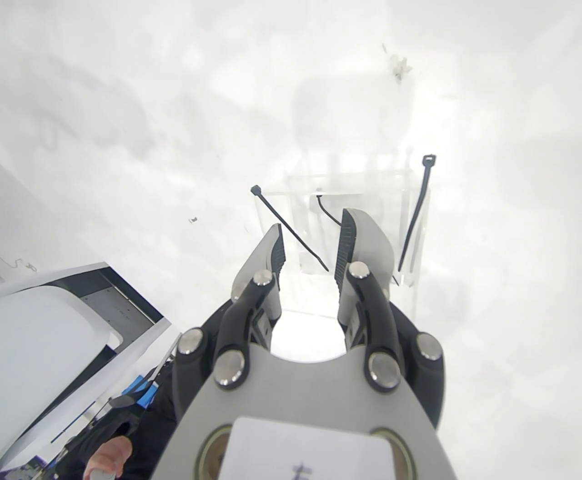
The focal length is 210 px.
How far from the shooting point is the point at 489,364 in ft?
0.538

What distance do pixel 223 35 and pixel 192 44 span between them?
0.084 ft

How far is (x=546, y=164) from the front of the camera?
0.105 meters

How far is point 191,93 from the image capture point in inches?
5.92

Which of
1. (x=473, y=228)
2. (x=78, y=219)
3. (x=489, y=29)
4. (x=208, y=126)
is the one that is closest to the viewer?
(x=489, y=29)

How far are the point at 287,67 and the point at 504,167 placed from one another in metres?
0.138

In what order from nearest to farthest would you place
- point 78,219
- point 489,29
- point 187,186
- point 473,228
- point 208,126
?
point 489,29 < point 473,228 < point 208,126 < point 187,186 < point 78,219

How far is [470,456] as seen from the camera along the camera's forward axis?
8.57 inches

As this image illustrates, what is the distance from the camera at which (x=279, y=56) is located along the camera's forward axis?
0.404ft

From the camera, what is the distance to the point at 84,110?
190 mm

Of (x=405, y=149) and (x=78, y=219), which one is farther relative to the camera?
(x=78, y=219)

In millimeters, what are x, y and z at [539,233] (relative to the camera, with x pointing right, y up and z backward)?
(135, -5, -118)

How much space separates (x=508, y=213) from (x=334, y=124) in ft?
0.381

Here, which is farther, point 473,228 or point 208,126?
point 208,126

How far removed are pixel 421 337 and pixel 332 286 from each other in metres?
0.114

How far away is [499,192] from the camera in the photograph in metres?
0.117

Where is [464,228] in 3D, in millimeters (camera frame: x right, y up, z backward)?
(100, -3, -130)

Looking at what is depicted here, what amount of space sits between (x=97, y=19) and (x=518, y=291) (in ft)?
1.175

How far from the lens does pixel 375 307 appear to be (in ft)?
0.244

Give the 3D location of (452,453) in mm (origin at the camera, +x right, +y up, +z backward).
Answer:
(162, -257, -226)

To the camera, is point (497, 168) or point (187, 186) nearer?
point (497, 168)

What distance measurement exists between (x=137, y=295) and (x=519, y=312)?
0.836 metres

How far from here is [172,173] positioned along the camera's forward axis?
0.618 ft
